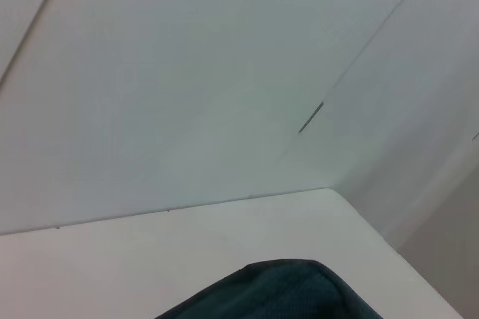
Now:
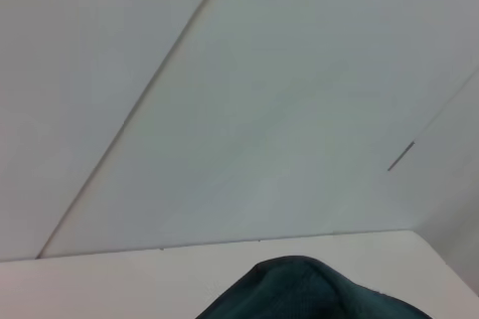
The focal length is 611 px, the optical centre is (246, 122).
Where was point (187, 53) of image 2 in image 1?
[56, 22]
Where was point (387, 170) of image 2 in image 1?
[298, 132]
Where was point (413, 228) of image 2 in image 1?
[331, 186]
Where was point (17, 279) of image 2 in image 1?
out of view
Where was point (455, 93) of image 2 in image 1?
[360, 52]
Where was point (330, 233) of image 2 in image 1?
[245, 198]
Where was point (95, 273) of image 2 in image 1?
out of view
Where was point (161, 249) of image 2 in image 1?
[58, 228]
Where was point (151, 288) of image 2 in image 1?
[46, 270]
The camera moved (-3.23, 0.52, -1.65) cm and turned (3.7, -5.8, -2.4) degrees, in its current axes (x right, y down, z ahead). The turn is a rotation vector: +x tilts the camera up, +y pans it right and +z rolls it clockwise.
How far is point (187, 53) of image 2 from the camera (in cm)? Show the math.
In image 1: (56, 22)
Lens distortion: small
With the camera's turn undone = (56, 22) rotated by (-3.7, 5.8, 2.4) degrees = (127, 58)
Parallax in x = 127 - 187 = -60 px
Pixels from centre = 127 - 246 = -119 px
Depth = (focal length * move right - pixels from centre * move ahead) / parallax = (611 * (-3.23) - (-119) * (-1.65)) / (-60) = (-1973.53 - 196.35) / (-60) = -2169.88 / (-60) = 36.2 cm
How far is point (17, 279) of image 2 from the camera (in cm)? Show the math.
In image 1: out of view, so can't triangulate
Depth by eye: about 40.1 cm
